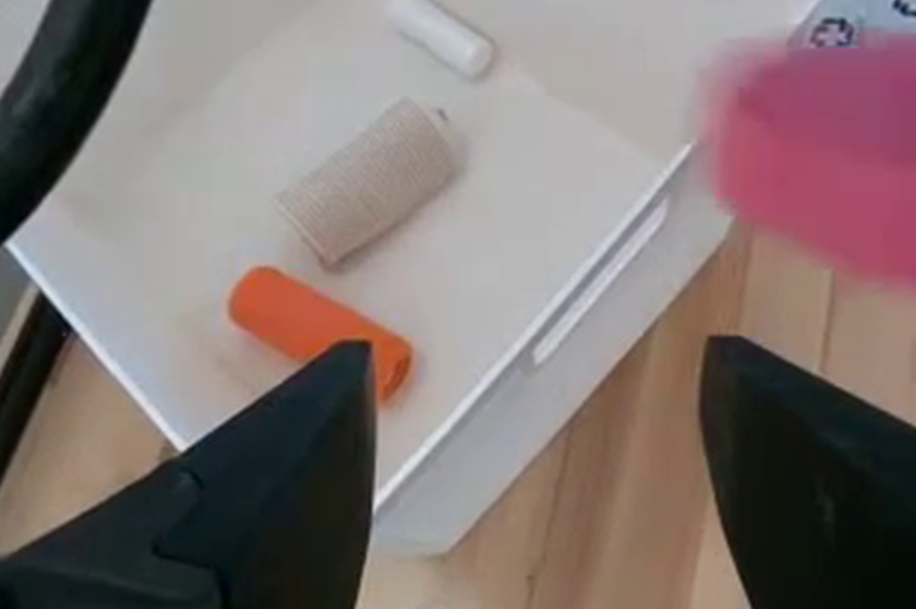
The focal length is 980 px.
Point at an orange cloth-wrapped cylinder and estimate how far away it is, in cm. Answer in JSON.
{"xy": [286, 313], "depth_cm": 55.3}
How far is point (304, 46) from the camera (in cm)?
66.6
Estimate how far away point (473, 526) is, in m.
0.508
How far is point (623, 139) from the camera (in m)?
0.592
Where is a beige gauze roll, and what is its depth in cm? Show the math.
Position in the image: (385, 172)
Edges: (304, 235), (446, 125)
Size in pixels = sqrt((446 - 304)^2 + (235 - 125)^2) = 180 px
Actual size: about 10.6 cm
Depth = focal length * actual size / size in pixels = 980 * 10.6 / 180 = 57.7 cm
